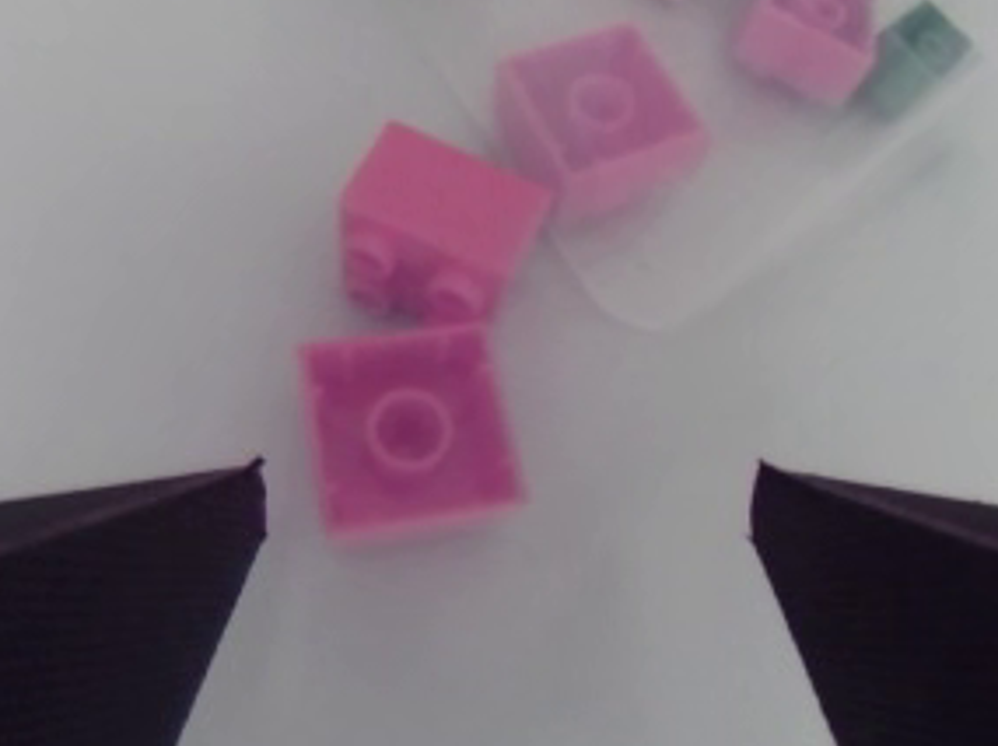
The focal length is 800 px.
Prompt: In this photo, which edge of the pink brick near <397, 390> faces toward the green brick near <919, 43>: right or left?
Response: Right

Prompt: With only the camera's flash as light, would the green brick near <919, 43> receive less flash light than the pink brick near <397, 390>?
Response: Yes

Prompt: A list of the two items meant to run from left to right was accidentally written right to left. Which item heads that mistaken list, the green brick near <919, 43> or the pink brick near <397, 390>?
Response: The green brick

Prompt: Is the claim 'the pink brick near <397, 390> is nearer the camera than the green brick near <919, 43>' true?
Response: Yes

